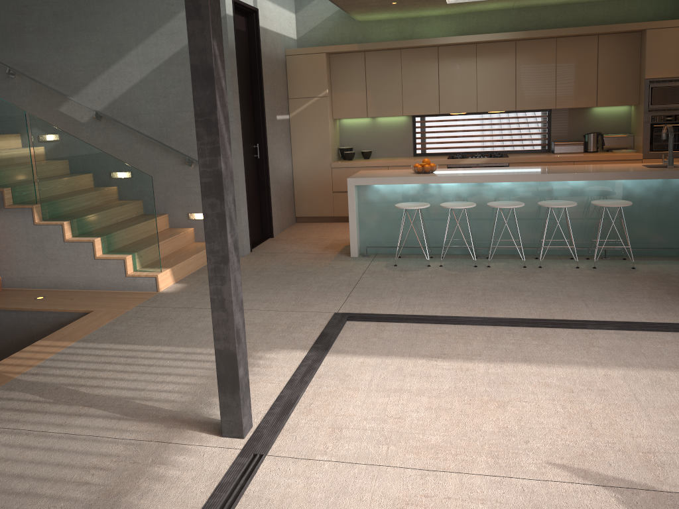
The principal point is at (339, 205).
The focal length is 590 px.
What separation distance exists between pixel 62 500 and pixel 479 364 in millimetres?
2446

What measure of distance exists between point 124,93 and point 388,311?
4.26 metres

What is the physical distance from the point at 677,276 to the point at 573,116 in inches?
141

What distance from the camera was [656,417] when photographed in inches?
120

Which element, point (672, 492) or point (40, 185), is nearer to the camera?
point (672, 492)

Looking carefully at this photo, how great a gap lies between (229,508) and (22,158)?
15.3 ft

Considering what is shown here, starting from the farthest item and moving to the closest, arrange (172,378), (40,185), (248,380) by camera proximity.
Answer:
(40,185) → (172,378) → (248,380)

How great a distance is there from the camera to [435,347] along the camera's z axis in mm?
4075

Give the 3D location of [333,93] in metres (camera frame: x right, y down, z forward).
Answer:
(-0.09, -1.66, 8.68)

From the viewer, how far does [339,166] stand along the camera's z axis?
8.59 meters

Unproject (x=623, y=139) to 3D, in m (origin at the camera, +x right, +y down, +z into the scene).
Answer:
(3.92, -0.91, 8.09)

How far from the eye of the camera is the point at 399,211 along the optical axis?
260 inches

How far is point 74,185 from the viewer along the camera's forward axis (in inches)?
227

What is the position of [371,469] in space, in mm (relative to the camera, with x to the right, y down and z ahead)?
(149, 1229, 2724)

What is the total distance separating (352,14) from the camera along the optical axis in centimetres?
811

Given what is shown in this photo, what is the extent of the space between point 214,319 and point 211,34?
1.37 m

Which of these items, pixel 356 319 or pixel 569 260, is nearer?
pixel 356 319

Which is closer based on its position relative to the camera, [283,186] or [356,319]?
[356,319]

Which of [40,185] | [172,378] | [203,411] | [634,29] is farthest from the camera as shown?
[634,29]

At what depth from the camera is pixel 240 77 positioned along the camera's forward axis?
284 inches

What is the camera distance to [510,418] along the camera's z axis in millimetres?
3108

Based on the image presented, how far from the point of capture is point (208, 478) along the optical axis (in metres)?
2.69

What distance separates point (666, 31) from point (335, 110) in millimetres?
4451
